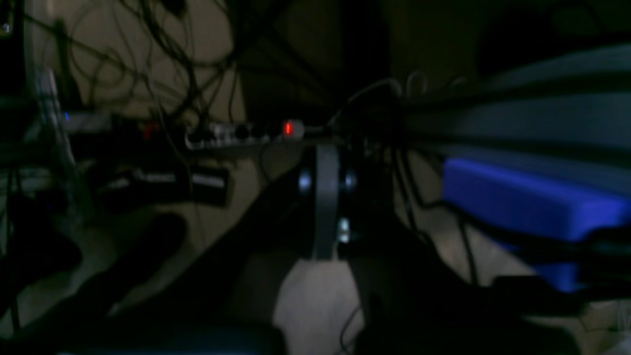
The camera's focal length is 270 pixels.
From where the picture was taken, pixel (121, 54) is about 18.7 cm away.
